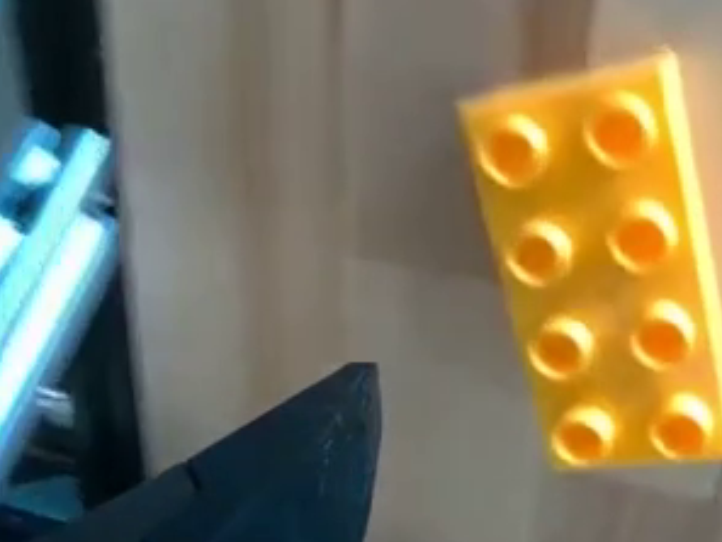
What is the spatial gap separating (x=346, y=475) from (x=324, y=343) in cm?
7.9

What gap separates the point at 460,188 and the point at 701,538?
0.084m

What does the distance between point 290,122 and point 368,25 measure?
0.083 feet

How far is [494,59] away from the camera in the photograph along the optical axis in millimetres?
132

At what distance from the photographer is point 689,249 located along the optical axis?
113 mm

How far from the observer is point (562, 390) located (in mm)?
125

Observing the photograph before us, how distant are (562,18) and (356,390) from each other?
7.0cm

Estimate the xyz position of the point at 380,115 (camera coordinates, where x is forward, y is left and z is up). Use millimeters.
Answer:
(145, -4, 28)

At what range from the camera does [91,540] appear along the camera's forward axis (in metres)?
0.067

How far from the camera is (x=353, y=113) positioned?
14.7 cm

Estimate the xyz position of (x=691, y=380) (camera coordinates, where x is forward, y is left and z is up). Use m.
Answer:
(0.116, -0.051, -0.017)

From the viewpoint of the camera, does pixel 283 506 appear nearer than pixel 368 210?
Yes

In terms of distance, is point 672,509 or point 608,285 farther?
point 672,509

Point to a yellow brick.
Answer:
[608, 268]

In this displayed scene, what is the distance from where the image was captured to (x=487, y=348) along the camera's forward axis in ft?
0.503

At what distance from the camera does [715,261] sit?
4.98 inches

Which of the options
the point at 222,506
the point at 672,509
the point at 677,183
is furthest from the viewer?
the point at 672,509

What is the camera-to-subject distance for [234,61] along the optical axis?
0.156 metres
